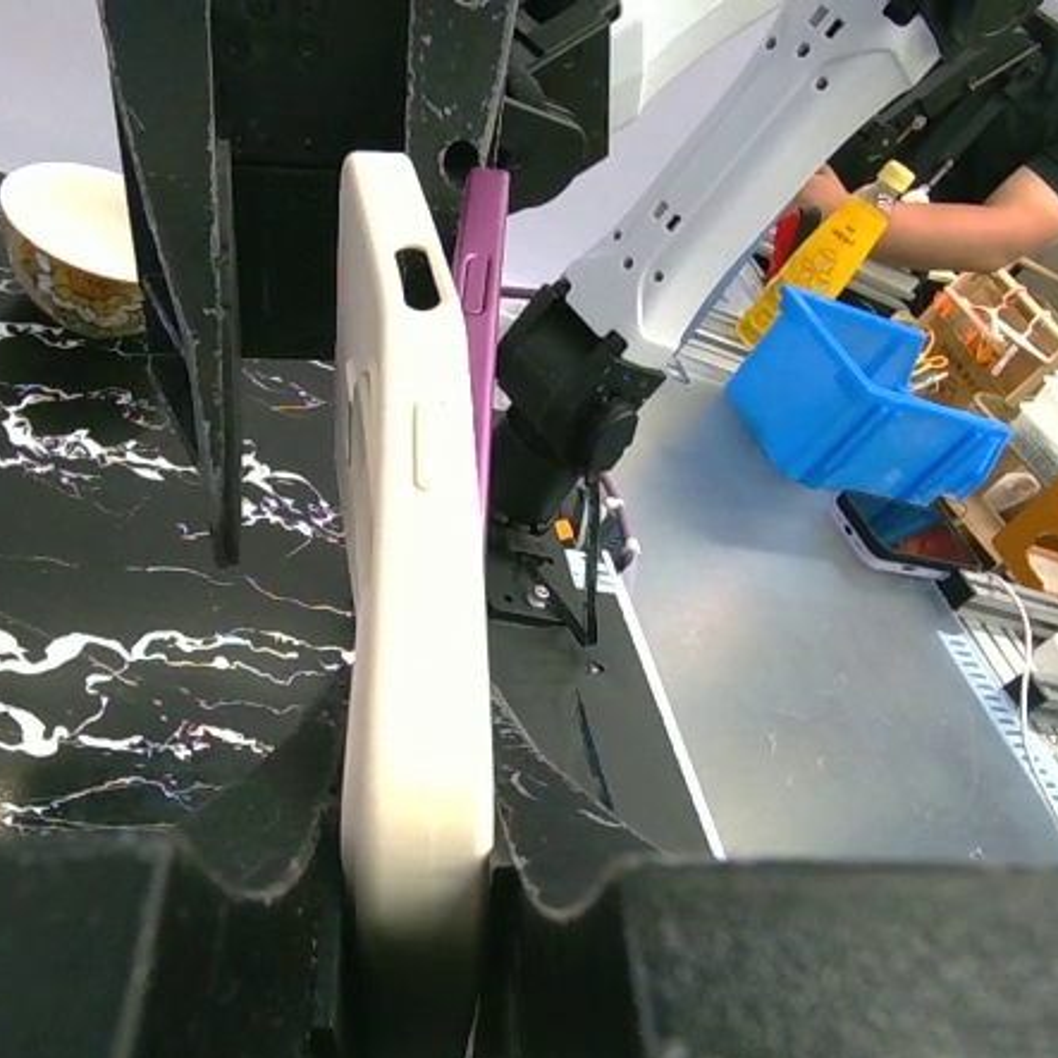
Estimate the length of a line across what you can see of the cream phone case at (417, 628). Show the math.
Real size ≈ 1.2 cm
Edge pixels: (356, 629), (483, 628)
Apparent size = √((483 − 356)² + (629 − 628)²) = 127 px
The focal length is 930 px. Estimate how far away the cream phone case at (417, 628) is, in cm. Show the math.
Distance from the camera = focal length × real size / apparent size = 930 × 1.2 / 127 = 8.8 cm
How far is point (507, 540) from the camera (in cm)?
57.8
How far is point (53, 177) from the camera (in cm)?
54.7
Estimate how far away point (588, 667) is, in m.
0.55
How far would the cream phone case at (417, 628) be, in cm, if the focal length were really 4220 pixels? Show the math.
Distance from the camera = focal length × real size / apparent size = 4220 × 1.2 / 127 = 39.9 cm
